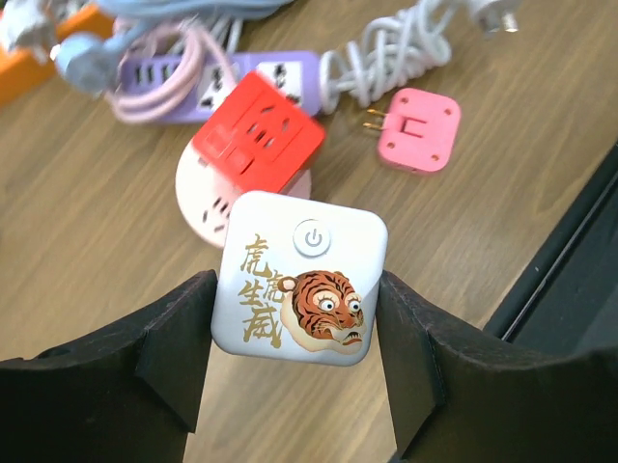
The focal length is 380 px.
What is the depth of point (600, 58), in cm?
31.6
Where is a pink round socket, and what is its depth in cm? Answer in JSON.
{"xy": [207, 197], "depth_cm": 28.1}
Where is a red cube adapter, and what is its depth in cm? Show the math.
Position in the image: (258, 139)
Endpoints: (220, 107), (296, 171)
Size in the image = √((296 - 220)² + (171 - 107)²) = 99 px
True size ≈ 5.9 cm
Depth = focal length · true size / size in the image = 380 · 5.9 / 99 = 22.6 cm
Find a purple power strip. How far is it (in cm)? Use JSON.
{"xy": [291, 71], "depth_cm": 28.6}
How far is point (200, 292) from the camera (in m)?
0.123
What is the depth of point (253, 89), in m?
0.219
